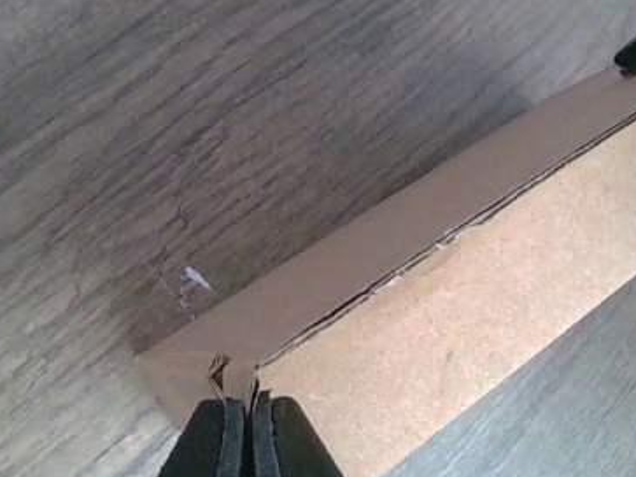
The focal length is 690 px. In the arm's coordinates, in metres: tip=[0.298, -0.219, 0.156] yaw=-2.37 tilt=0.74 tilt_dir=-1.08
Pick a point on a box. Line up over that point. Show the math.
Box: at (409, 313)
Spot straight below the gripper: (141, 404)
Error right in the picture ≈ 0.033 m
Error up in the picture ≈ 0.020 m
Picture right, in the arm's axes = (cos(yaw), sin(yaw)) = (cos(-2.37), sin(-2.37)) = (-0.717, -0.697)
Picture up, in the arm's axes = (-sin(yaw), cos(yaw)) = (0.697, -0.717)
Move = error right * picture right + error up * picture up = 0.033 * (-0.717, -0.697) + 0.020 * (0.697, -0.717) = (-0.010, -0.037) m
Target = tip + move = (0.298, -0.219) + (-0.010, -0.037) = (0.288, -0.256) m
Length of the move = sqrt((-0.010)^2 + (-0.037)^2) = 0.038 m
Lined up before the move (within 0.02 m)? 0.038 >= 0.02, so no
